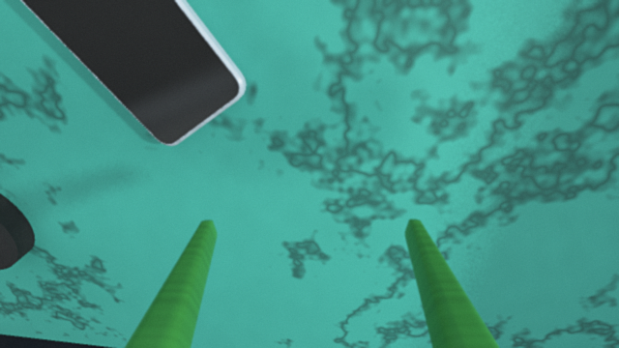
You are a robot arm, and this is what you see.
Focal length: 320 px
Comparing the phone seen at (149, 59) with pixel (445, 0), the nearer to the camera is pixel (445, 0).
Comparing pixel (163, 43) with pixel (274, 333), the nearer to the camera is pixel (163, 43).
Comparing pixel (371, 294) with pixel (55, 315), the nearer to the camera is pixel (371, 294).
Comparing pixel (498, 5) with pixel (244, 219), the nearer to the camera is pixel (498, 5).
